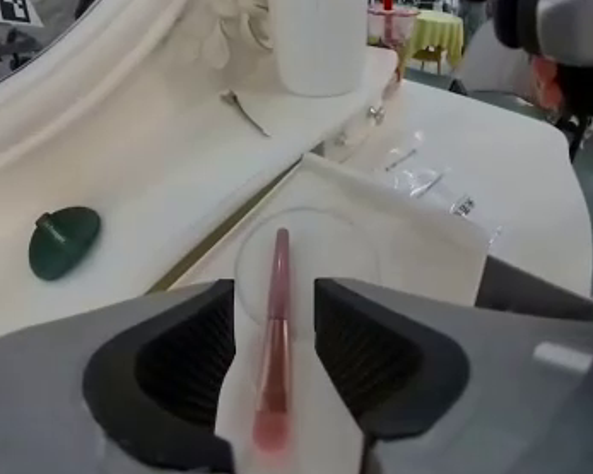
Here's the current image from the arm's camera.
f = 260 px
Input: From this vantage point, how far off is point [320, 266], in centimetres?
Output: Maybe 15.3 cm.
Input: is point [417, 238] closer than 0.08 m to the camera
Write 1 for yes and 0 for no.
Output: 0
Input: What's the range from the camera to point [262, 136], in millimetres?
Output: I'd estimate 190 mm.
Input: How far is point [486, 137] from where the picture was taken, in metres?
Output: Looks like 0.309 m.
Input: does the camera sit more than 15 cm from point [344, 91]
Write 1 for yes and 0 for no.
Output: 1
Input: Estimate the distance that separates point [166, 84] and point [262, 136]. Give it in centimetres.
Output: roughly 10.3 cm
